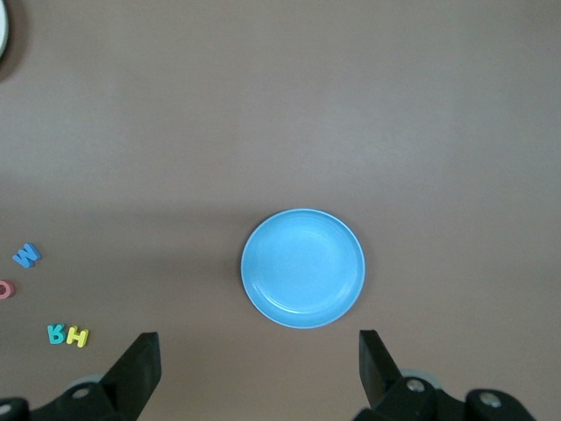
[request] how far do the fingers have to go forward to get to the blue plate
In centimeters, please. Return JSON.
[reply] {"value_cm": 38.9}
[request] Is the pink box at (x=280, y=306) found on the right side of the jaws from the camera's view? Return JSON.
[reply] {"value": null}
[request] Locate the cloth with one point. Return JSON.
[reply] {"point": null}
